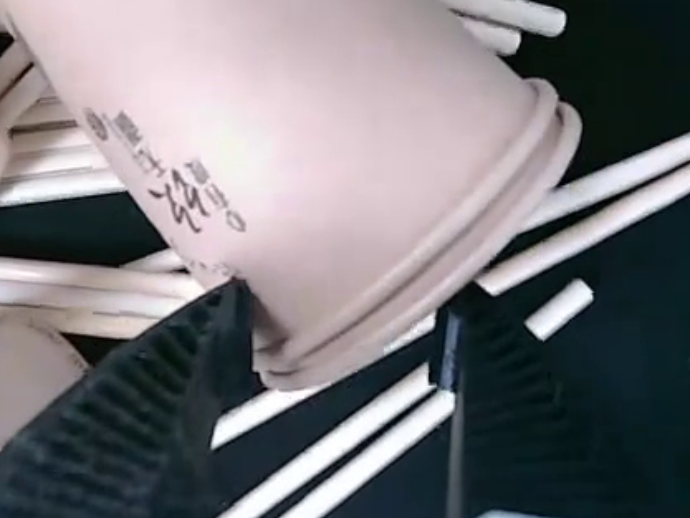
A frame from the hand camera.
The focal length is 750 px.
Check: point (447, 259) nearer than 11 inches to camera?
Yes
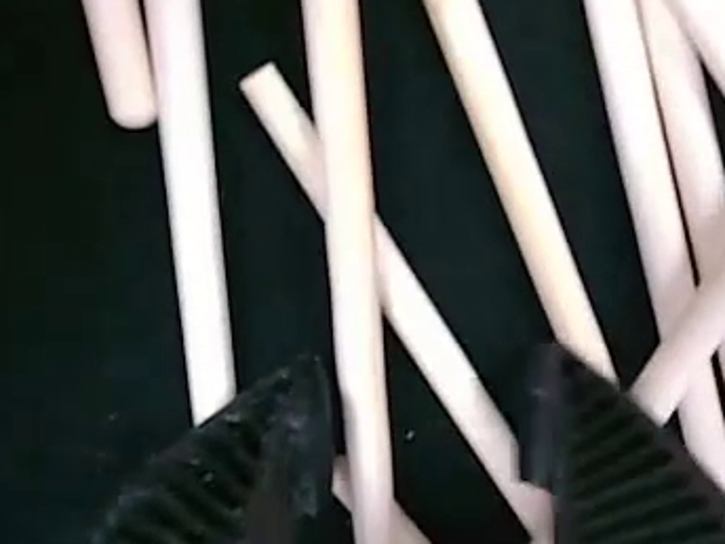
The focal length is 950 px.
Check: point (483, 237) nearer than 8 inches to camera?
Yes
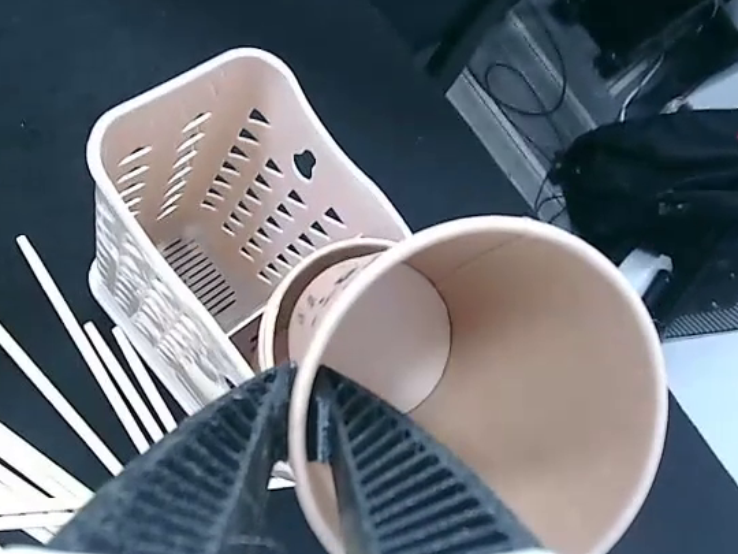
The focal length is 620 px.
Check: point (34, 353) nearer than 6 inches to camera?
No
